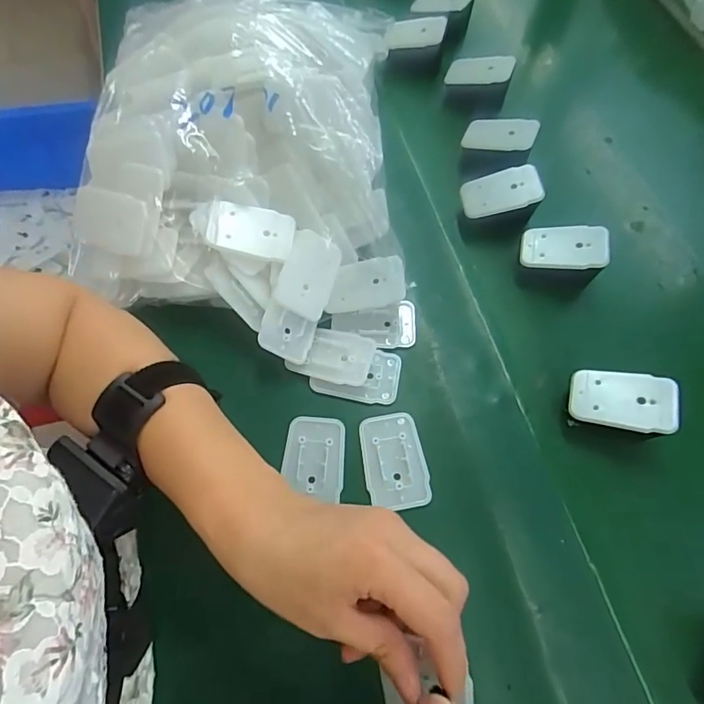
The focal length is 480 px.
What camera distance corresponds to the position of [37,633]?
18.1cm

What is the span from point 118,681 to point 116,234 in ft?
0.992

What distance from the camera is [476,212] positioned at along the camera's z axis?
16.85 inches

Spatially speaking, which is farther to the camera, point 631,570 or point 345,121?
point 345,121

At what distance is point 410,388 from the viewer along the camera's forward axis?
37.6 centimetres

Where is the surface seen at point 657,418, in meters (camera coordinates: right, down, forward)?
(0.211, 0.046, 0.328)

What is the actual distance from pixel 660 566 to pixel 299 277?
1.103 feet

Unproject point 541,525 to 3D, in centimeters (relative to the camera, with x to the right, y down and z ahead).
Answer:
(13.3, 12.2, 33.5)

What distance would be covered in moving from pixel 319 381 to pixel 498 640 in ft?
0.699

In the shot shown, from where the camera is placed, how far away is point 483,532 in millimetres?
332

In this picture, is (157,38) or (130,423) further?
(157,38)

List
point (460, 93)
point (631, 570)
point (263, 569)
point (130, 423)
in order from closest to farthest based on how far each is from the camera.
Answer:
point (263, 569), point (130, 423), point (631, 570), point (460, 93)

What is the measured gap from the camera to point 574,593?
31.8 centimetres

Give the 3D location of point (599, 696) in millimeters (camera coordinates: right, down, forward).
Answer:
(152, 212, 293)

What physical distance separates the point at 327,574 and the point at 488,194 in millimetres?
350

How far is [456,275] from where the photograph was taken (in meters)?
0.428

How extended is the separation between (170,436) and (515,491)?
24.2cm

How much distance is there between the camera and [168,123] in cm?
36.8

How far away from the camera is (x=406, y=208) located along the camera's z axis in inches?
18.20

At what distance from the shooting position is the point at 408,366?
0.383 m

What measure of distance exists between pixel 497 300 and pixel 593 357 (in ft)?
0.303

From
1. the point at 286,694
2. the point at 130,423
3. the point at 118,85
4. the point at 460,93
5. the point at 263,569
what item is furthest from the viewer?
the point at 460,93

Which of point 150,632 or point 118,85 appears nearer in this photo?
point 150,632
